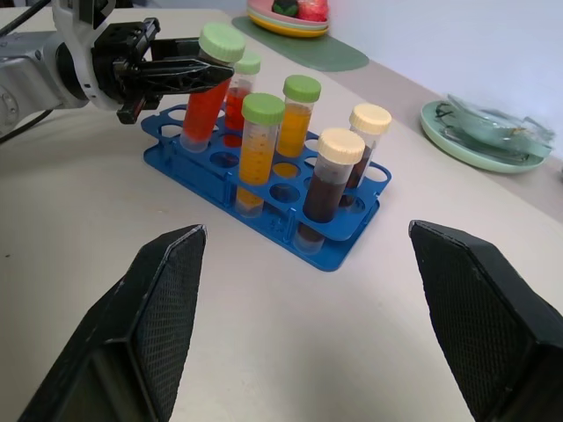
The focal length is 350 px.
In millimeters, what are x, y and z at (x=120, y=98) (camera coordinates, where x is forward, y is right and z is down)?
(278, -127, -90)

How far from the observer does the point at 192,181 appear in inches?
13.57

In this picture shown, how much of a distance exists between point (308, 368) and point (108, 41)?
280 mm

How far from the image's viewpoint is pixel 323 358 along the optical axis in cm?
24.6

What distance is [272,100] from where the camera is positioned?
0.27 meters

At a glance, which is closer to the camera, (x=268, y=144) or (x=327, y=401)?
(x=327, y=401)

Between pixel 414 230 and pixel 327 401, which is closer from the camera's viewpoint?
pixel 414 230

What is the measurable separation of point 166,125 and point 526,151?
46.1 centimetres

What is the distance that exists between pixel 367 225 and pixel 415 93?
0.43 meters

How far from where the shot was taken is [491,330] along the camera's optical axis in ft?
0.21

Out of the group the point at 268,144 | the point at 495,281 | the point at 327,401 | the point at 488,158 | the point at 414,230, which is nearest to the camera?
the point at 495,281

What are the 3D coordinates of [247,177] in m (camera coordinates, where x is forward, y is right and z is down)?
(0.306, -0.027, -0.028)

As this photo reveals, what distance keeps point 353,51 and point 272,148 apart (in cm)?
59.3

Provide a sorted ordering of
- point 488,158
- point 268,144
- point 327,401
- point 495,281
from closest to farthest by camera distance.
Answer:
point 495,281 < point 327,401 < point 268,144 < point 488,158

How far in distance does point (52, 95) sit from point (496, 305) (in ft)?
1.08

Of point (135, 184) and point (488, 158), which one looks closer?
point (135, 184)

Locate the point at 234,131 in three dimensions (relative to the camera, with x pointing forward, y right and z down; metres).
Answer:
(0.365, -0.046, -0.081)

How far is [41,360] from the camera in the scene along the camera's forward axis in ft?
0.69

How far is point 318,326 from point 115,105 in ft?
0.80

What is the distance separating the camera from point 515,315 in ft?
0.20

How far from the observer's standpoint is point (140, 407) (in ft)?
0.20

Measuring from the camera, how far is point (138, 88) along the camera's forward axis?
0.882ft

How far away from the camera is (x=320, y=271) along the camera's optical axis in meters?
0.30
